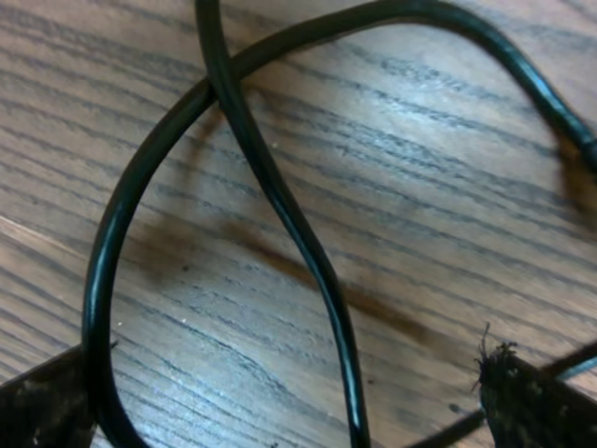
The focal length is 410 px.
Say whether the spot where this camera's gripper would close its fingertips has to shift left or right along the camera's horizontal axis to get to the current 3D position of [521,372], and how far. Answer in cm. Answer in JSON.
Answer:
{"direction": "right", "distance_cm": 4.5}

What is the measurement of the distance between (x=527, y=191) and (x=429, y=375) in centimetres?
6.3

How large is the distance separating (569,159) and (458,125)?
33 millimetres

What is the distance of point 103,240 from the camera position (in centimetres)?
10.0

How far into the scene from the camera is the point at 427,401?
0.421 ft

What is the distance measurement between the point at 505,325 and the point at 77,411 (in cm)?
11.6

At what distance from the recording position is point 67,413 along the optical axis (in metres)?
0.079

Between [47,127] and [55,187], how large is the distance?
0.016 metres

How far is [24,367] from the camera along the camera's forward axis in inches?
4.96

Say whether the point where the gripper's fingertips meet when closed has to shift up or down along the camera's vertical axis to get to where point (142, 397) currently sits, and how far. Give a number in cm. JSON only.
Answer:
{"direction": "down", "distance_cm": 2.1}

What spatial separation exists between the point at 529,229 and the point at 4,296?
0.515ft

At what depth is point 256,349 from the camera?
4.90 inches

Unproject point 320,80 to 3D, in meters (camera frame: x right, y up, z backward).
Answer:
(0.006, 0.038, -0.108)

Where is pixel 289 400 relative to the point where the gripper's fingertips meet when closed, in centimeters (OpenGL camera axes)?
(-0.2, -2.2, -3.3)

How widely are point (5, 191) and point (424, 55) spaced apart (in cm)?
12.2

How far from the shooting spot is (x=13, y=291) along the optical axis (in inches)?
4.75

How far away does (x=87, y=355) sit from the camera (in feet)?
0.286

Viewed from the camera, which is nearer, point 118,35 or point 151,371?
point 118,35

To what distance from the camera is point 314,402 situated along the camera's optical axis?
12.8 cm

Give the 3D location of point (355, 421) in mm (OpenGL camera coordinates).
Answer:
(18, -62, -127)

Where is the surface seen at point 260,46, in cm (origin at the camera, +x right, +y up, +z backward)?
(-1.0, 4.6, -10.4)

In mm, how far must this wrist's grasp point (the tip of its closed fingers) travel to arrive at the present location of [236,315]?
33

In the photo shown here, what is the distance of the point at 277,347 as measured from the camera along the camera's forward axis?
124 millimetres

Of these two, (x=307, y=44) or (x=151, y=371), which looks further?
(x=151, y=371)
